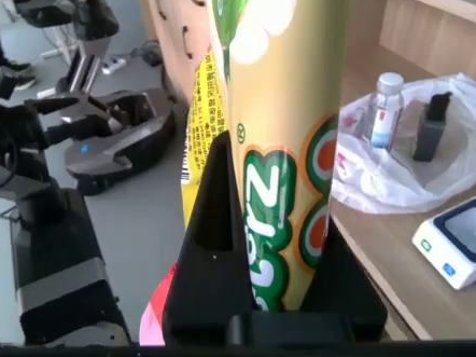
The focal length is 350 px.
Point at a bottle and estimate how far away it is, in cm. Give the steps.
Position in the image: (386, 104)
Edges: (373, 145), (395, 73)
Size in the image = √((395 - 373)² + (145 - 73)²) = 75 px
True size ≈ 12.7 cm
Distance = focal length × true size / size in the image = 350 × 12.7 / 75 = 59.3 cm
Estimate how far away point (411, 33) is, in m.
0.89
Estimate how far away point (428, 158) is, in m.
0.65
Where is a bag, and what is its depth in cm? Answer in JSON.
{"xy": [386, 183], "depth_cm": 55.2}
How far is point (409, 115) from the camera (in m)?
0.69
